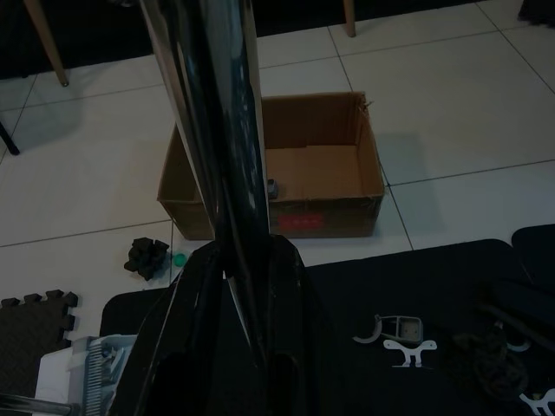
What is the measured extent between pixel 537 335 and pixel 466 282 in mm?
159

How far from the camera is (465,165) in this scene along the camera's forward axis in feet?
3.169

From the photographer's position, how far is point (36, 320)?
82.1 centimetres

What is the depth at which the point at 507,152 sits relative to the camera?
3.200 feet

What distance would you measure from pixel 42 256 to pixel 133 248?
11.44 inches

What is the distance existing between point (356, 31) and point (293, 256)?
4.767 feet

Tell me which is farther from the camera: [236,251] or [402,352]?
[402,352]

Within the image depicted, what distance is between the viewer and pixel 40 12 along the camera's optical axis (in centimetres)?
112.5

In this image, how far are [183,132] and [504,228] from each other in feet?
3.217

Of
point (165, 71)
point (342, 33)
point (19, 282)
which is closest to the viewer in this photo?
point (165, 71)

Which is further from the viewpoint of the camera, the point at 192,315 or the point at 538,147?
the point at 538,147

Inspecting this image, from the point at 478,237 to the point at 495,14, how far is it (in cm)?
98.2

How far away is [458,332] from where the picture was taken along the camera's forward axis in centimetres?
75.4

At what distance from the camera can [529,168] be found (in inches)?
37.22

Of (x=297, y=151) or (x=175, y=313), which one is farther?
(x=297, y=151)

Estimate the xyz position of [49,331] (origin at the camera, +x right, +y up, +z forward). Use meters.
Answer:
(-0.536, -0.281, 0.805)

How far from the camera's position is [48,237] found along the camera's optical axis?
3.142 ft

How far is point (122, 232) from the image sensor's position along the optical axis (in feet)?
3.099

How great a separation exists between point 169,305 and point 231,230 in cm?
2.3

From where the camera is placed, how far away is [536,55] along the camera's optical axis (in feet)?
3.857

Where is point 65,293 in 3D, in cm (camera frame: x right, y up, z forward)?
(-54.0, -20.8, 86.9)

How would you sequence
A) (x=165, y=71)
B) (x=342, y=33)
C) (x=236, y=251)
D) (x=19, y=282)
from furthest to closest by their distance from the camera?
1. (x=342, y=33)
2. (x=19, y=282)
3. (x=236, y=251)
4. (x=165, y=71)

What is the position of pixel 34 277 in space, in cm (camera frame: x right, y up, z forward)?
(-64.2, -17.5, 90.2)
